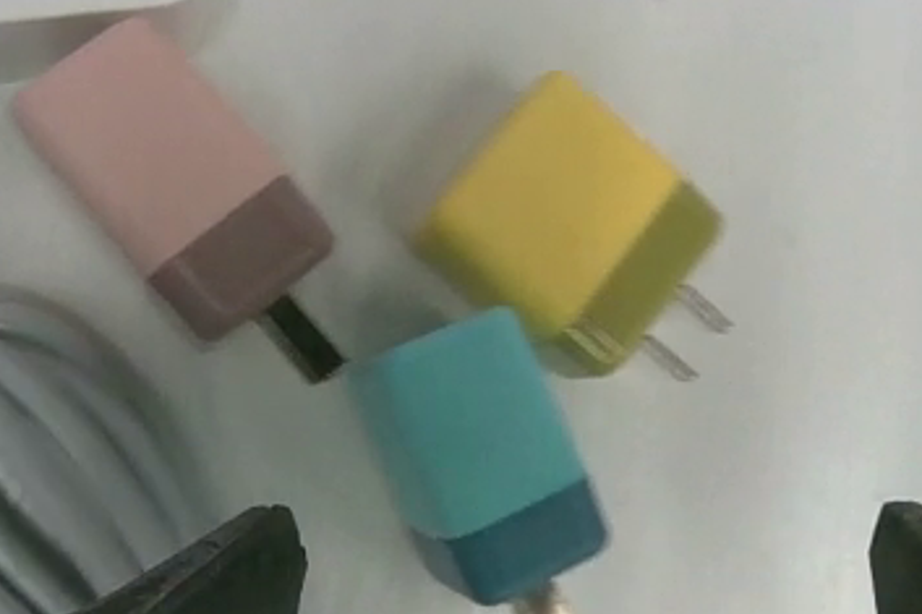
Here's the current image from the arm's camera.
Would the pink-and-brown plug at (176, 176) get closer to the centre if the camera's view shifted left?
yes

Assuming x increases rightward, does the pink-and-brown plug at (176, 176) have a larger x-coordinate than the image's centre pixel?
no

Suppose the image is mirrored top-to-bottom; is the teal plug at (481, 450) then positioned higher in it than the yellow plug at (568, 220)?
yes

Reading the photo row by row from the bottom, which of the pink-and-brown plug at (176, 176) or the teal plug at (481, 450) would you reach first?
the teal plug

